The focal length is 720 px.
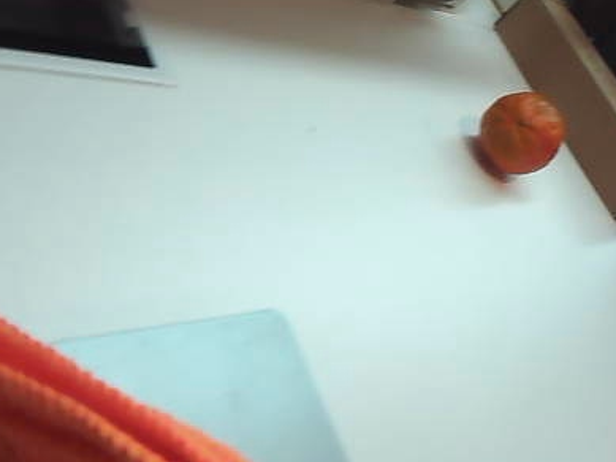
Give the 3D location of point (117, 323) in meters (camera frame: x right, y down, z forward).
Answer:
(-0.096, 0.047, 0.368)

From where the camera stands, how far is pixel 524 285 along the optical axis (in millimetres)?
610

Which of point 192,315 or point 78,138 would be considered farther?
point 78,138

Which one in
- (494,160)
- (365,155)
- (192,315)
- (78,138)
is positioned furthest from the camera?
(494,160)

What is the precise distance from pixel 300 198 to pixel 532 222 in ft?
0.932

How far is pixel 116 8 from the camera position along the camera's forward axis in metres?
0.513

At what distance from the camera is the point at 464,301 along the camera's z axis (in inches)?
21.59

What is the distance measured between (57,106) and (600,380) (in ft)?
1.540

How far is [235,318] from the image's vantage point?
0.383 metres

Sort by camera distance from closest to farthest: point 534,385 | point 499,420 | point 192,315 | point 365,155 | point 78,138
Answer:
1. point 192,315
2. point 78,138
3. point 499,420
4. point 534,385
5. point 365,155

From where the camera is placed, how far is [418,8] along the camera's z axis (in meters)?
0.813

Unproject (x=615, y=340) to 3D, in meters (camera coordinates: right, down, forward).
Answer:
(0.282, 0.101, 0.644)

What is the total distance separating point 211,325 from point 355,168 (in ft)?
0.767

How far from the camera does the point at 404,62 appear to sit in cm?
71.9

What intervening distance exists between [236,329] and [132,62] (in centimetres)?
21.1

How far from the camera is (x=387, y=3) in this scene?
770 mm

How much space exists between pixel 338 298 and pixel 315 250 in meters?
0.037

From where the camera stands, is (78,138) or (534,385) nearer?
(78,138)

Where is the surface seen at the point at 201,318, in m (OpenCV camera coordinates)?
(-0.059, 0.049, 0.398)

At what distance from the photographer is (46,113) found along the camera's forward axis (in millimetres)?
423

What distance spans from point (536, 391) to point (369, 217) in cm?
18.3

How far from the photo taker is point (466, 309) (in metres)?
0.542
